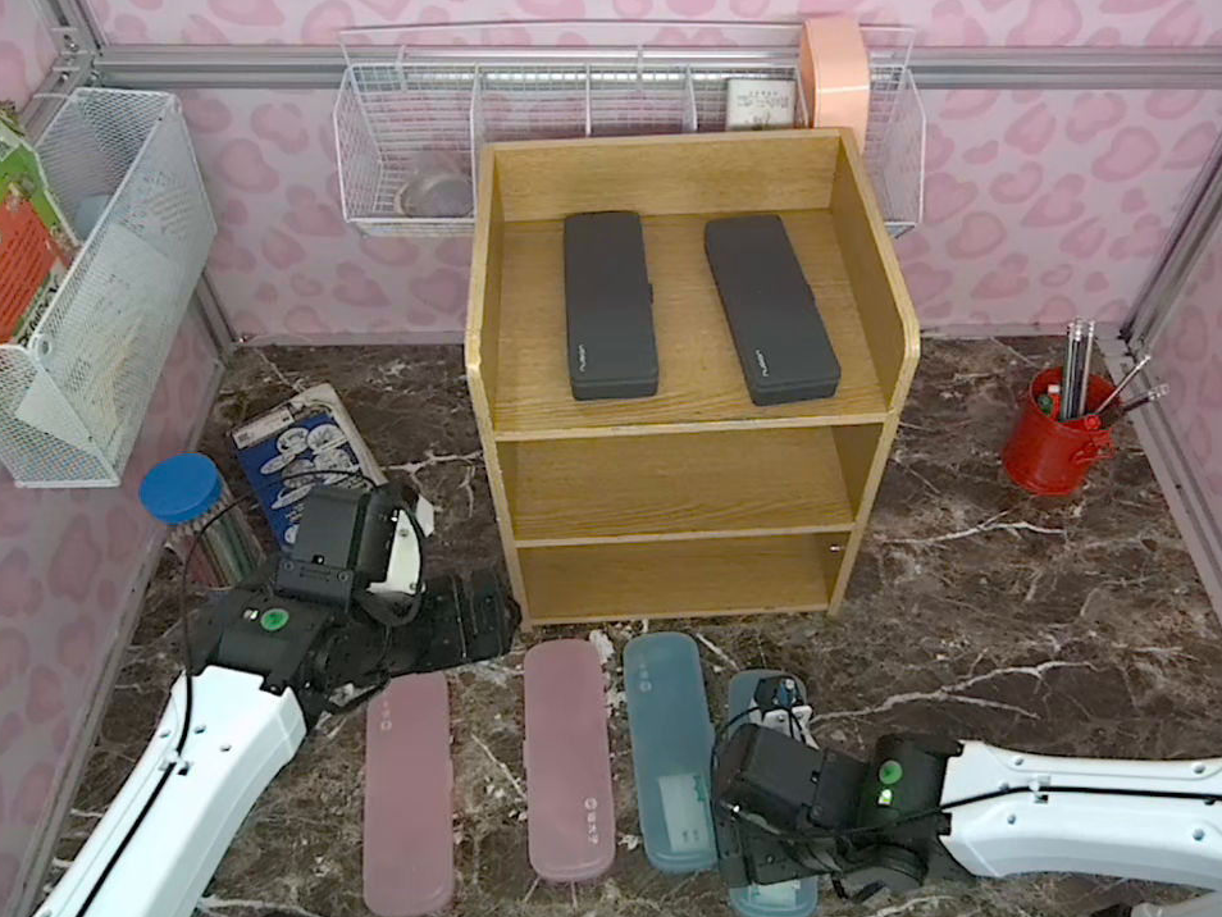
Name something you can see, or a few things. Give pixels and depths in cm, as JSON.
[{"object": "blue-lid pencil tube", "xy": [211, 542], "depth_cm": 87.5}, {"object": "white mesh side basket", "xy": [64, 404], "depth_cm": 73.6}, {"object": "red pen holder cup", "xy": [1058, 434], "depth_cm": 102.7}]
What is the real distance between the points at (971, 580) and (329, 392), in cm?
75.7
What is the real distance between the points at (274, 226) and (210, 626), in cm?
71.9
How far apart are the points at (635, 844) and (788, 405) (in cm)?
41.4
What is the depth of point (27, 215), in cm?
78.9
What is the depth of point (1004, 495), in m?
1.080
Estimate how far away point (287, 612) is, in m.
0.554
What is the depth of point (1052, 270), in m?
1.209
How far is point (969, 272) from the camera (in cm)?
121.1
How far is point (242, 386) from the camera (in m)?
1.195
